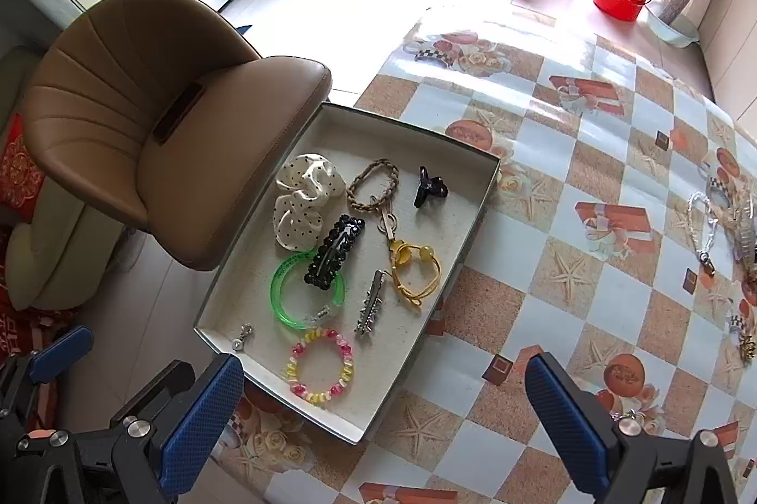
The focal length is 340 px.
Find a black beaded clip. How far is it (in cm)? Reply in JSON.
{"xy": [342, 237], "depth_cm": 32.4}
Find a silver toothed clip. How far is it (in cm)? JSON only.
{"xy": [372, 301], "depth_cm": 30.7}
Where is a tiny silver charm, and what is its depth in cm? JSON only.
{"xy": [245, 333], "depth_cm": 33.0}
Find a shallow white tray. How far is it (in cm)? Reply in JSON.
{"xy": [351, 136], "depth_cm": 36.6}
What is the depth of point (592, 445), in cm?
6.5
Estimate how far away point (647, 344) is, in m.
0.25
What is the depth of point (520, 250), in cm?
30.4
